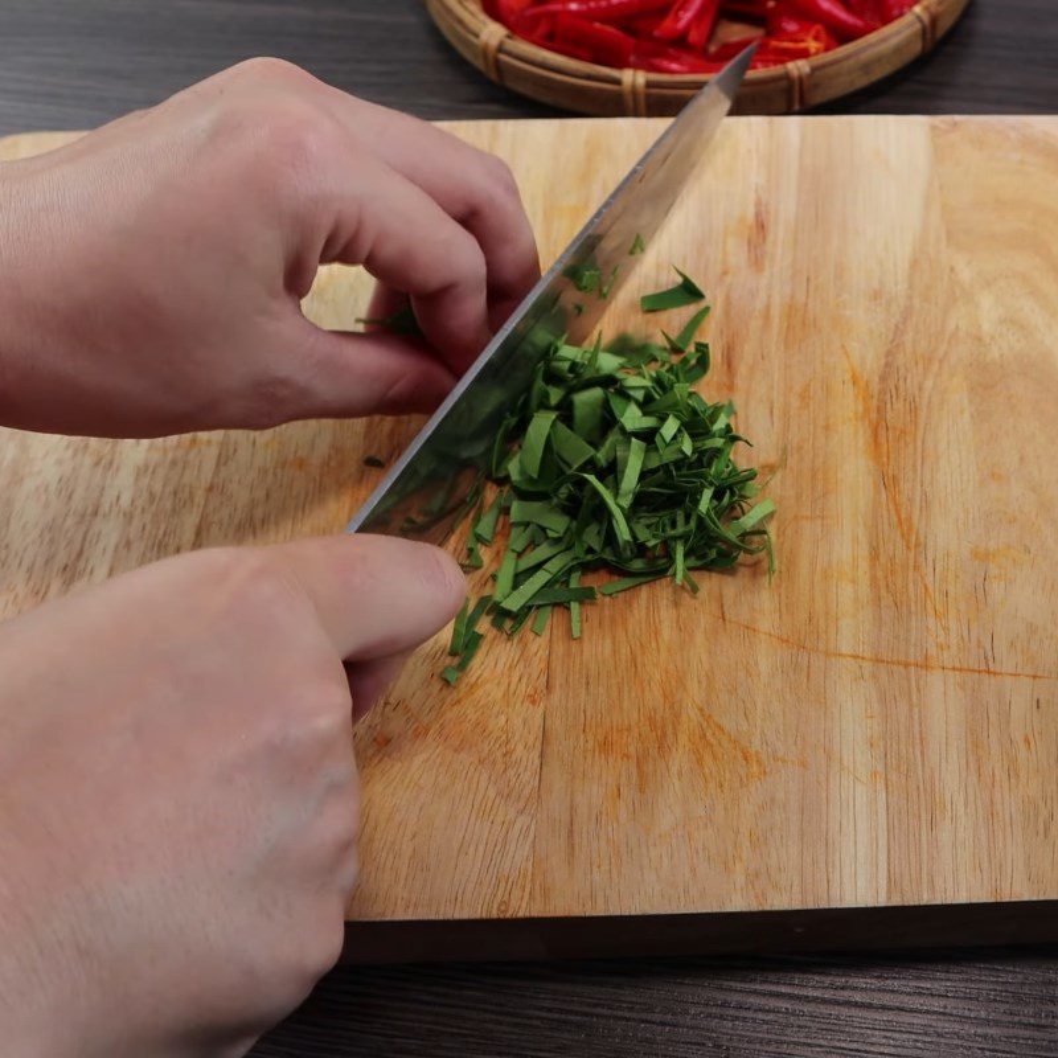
Q: Tell me how far into the scene the kitchen knife sits, measured from the camera. Measure in millimeters. Return JSON.
A: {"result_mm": 526}
